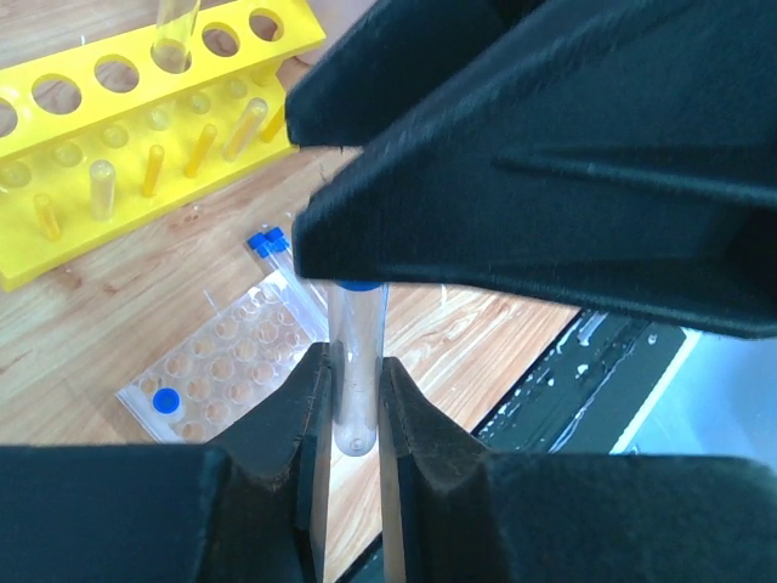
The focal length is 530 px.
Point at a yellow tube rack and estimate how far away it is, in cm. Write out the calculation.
Location: (11, 179)
Edge pixels: (96, 43), (148, 221)
Apparent span = √((148 - 96)² + (221 - 43)²) = 185 px
Actual span ≈ 11.1 cm
Depth = focal length × actual span / apparent span = 530 × 11.1 / 185 = 31.8 cm
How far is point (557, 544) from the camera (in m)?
0.030
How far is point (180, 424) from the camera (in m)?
0.341
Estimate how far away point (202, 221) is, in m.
0.372
